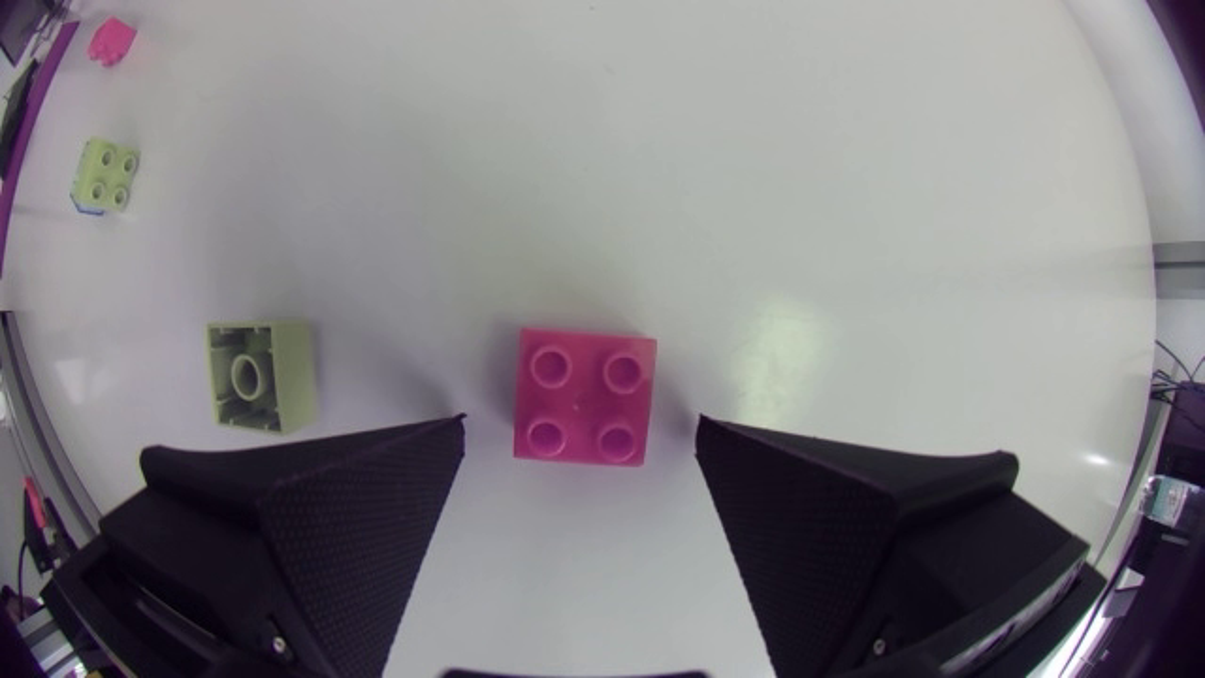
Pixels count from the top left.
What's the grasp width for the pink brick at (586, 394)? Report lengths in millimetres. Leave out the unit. 31
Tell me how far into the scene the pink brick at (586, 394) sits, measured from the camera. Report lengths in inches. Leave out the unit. 3.8
